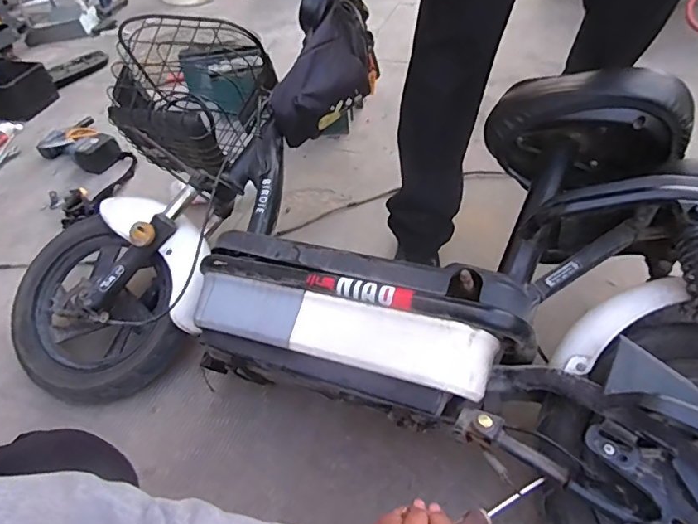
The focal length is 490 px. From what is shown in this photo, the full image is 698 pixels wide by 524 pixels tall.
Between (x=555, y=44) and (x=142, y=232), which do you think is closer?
(x=142, y=232)

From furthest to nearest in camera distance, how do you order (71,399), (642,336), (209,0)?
(209,0)
(71,399)
(642,336)

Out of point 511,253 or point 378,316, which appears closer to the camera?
point 378,316

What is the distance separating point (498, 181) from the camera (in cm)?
117.1

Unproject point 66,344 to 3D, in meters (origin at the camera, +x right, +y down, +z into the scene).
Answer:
(-0.535, 0.156, 0.906)

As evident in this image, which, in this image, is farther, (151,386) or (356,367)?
(151,386)

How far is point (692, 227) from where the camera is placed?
59.3 cm

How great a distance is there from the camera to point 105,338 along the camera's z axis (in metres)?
0.933

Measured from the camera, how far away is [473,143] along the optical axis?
1213mm

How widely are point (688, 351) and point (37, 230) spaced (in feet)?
4.473

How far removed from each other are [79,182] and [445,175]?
102.6 centimetres

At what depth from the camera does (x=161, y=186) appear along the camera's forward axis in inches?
52.03

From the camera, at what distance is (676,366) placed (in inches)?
23.84

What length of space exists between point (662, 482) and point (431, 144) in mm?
595

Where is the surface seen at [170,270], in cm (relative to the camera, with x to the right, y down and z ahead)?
(-31.6, 1.5, 84.8)

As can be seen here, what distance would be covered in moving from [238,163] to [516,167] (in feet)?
1.665

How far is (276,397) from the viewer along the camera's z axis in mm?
825

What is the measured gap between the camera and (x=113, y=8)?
211.9cm

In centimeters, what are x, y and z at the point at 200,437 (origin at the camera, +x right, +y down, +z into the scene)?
(-24.5, 28.9, 79.8)

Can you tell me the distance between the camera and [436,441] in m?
0.749

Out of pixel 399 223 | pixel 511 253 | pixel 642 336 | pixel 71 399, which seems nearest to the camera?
pixel 642 336

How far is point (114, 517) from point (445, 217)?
30.09 inches

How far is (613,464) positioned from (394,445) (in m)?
0.317
